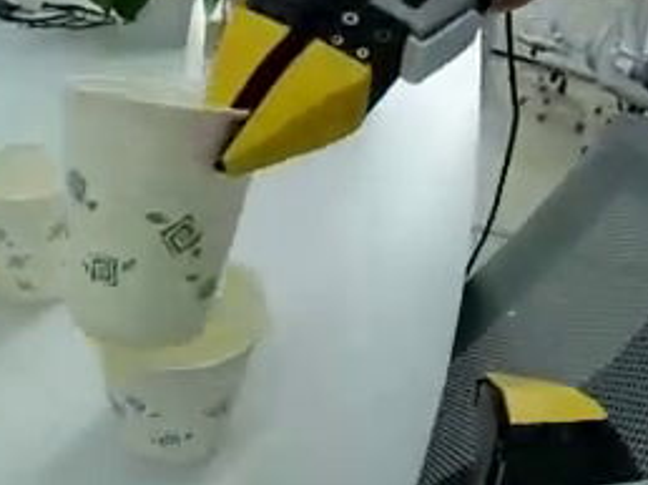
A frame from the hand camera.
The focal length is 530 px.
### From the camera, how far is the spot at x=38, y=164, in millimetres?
About 273 millimetres

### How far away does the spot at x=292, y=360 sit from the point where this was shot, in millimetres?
About 307 millimetres

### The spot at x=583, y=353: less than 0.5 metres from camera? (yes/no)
Yes

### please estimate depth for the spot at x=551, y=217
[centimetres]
About 36 centimetres

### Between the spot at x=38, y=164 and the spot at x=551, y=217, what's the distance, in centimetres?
About 34 centimetres

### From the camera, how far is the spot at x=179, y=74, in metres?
About 0.73 metres

